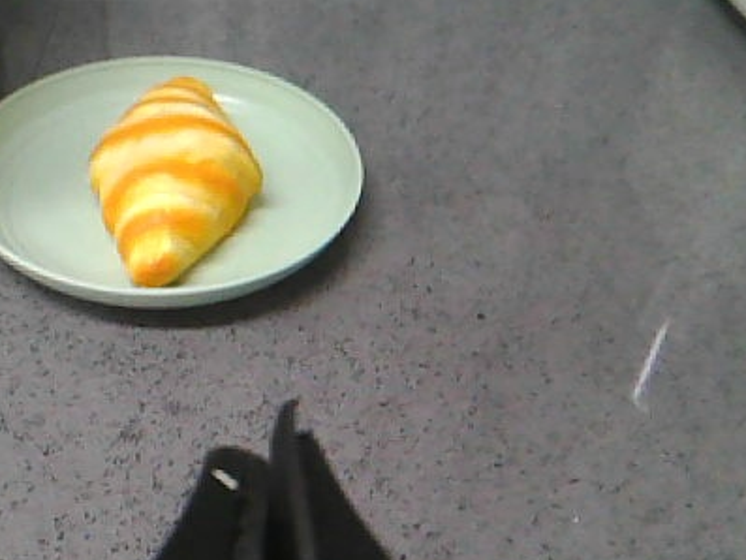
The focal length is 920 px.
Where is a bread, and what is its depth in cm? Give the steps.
Pixel: (175, 175)
Endpoints: (109, 231), (232, 124)
Size in pixels = sqrt((232 - 109)^2 + (231 - 124)^2) = 163 px
Physical size ≈ 7.8 cm
Depth = focal length * physical size / size in pixels = 920 * 7.8 / 163 = 44.0 cm
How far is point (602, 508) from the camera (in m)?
0.346
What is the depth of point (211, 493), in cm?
9.9
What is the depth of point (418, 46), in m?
0.604
